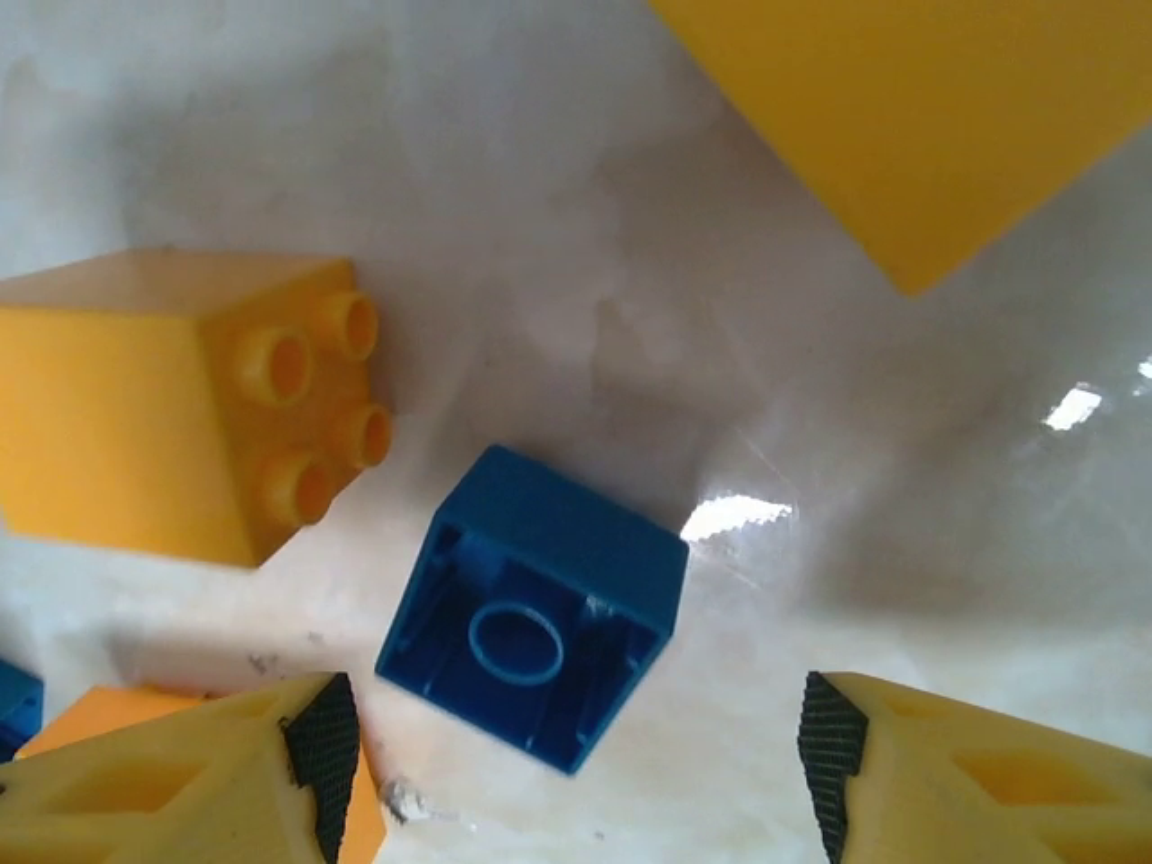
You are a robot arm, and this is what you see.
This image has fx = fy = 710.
Input: A curtain drawn sideways across the camera's view hides the smaller blue brick at (x=22, y=692) sooner than the hollow blue square brick at (x=542, y=594). Was it drawn from the left or right?
Output: Left
Input: Where, left or right, would the square orange-yellow brick at (x=189, y=413) be in a left-right mirrored copy of the picture?
Output: Right
Input: Held up as a printed transparency and seen from its printed side, which side of the smaller blue brick at (x=22, y=692) would the hollow blue square brick at (x=542, y=594) be on, right or left?
Output: Right
Input: If fog creeps into the image from the bottom edge, which of the smaller blue brick at (x=22, y=692) or the square orange-yellow brick at (x=189, y=413) is swallowed first?
Output: The smaller blue brick
